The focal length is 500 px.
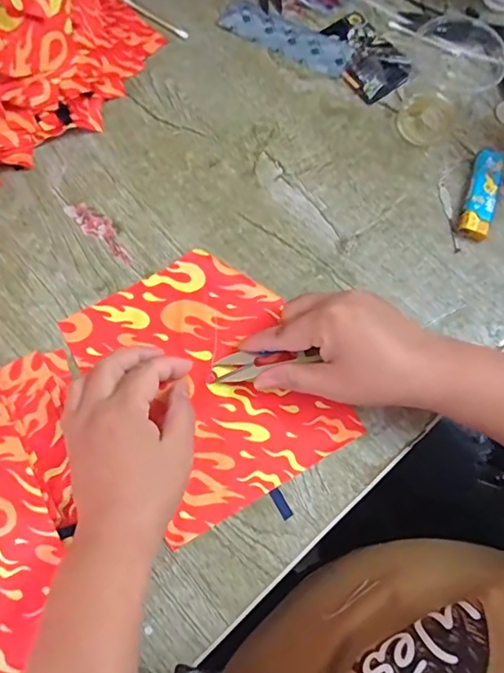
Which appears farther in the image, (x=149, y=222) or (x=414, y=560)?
(x=149, y=222)

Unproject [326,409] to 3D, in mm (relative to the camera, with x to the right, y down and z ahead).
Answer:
(53, 52, 353)

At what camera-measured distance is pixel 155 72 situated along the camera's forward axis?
16.81 inches

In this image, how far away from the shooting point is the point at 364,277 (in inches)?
15.05

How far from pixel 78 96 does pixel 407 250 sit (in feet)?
0.97

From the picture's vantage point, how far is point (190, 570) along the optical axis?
1.061 feet

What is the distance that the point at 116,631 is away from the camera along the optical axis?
10.15 inches

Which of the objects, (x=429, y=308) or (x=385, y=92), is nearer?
(x=429, y=308)

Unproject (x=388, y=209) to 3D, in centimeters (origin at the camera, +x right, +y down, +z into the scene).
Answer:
(11.0, -10.2, 39.8)

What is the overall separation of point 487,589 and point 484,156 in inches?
12.87

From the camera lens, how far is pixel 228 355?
35.8 cm

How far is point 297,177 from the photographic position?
40.4 centimetres

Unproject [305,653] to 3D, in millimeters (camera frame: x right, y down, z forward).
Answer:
(32, 187, 293)

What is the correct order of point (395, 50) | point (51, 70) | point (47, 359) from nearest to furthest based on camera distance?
point (47, 359), point (51, 70), point (395, 50)

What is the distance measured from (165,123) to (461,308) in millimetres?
282

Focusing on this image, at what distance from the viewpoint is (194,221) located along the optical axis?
0.39m

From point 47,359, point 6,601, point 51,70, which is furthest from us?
point 51,70

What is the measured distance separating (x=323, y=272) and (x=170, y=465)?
18.3cm

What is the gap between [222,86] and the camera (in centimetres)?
42.8

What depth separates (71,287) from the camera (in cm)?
37.3

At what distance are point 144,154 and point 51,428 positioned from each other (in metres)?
0.23

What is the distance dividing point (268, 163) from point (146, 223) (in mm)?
112
